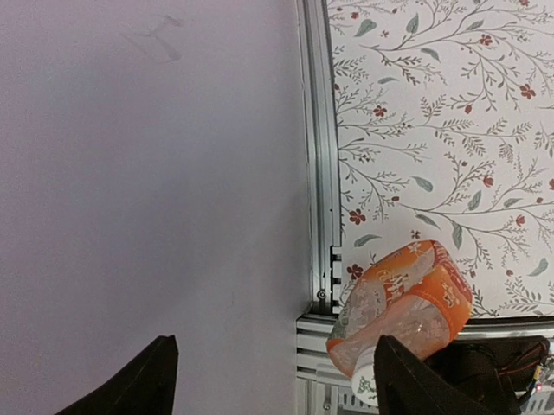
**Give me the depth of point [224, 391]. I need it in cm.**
The depth is 23.5 centimetres.

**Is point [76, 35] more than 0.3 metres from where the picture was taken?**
no

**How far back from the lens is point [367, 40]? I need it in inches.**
About 12.3 inches from the camera.

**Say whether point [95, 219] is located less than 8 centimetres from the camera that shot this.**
no

